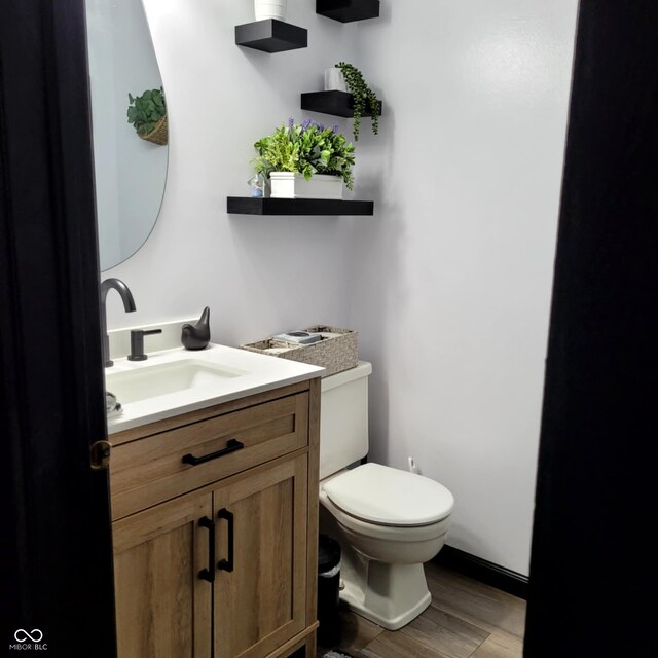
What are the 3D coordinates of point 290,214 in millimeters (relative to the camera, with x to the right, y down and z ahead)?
(-127, -377, 2174)

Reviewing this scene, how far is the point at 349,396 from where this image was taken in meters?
2.44

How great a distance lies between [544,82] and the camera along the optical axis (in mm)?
2105

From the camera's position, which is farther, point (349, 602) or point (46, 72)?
point (349, 602)

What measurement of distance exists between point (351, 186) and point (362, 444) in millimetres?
976

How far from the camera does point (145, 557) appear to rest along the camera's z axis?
4.91ft

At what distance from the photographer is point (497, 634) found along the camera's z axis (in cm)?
218

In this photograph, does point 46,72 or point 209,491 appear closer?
point 46,72

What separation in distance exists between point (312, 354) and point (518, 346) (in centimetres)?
72

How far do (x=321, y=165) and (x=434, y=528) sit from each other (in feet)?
4.11

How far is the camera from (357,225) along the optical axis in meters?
2.68

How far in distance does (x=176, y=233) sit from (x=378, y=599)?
139 cm

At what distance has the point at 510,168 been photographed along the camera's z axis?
223cm

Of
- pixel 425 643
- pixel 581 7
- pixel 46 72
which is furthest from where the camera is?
pixel 425 643

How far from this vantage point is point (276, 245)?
2.40 m

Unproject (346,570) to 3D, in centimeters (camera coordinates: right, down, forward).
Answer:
(7, 87, 239)

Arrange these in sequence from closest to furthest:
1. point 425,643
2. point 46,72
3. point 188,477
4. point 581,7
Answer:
1. point 581,7
2. point 46,72
3. point 188,477
4. point 425,643

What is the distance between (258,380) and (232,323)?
60 centimetres

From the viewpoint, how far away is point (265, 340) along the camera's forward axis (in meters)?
2.35

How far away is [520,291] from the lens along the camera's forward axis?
7.41 ft

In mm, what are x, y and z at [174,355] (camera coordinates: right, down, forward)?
(-470, 80, 2004)

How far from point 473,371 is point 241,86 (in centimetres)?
128

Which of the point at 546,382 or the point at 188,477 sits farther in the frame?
the point at 188,477
